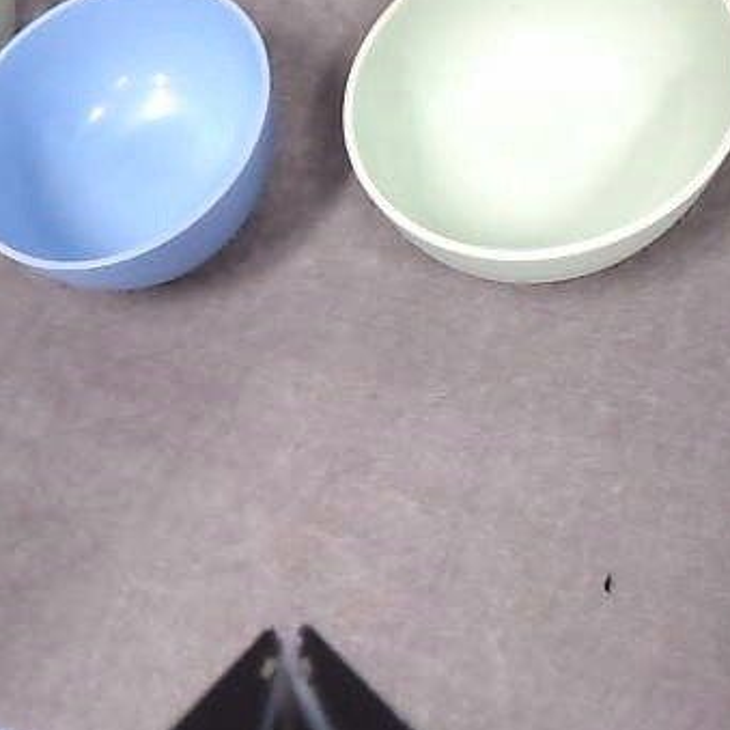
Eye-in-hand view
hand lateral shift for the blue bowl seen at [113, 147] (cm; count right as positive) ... -8
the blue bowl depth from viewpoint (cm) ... 44
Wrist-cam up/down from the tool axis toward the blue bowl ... up
